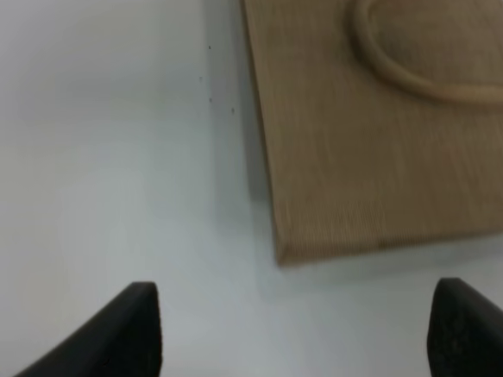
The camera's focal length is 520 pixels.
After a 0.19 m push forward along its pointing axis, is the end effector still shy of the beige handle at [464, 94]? yes
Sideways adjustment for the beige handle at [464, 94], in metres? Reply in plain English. Centering the tool tip on the beige handle at [464, 94] calls for a sideways translation of 0.148 m right.
